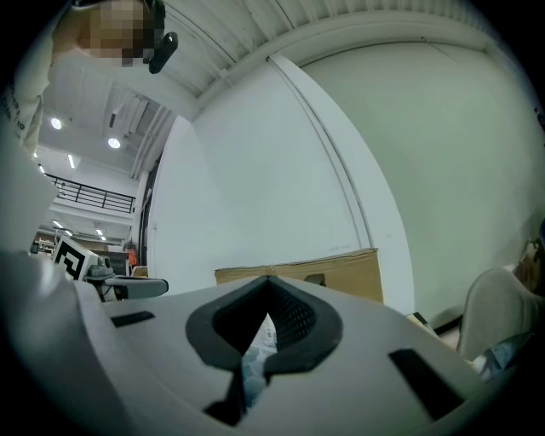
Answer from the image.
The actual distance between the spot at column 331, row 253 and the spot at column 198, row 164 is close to 103.0 centimeters.
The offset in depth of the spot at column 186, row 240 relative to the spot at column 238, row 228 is 23.3 centimeters.
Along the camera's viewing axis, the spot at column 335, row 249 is 34.0 centimeters out.
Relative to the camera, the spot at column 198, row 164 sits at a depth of 86.9 centimeters.
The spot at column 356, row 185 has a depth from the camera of 31.4 centimeters.
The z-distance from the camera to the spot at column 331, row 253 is 34.4 centimeters.
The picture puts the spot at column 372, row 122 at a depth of 47.4 centimeters.
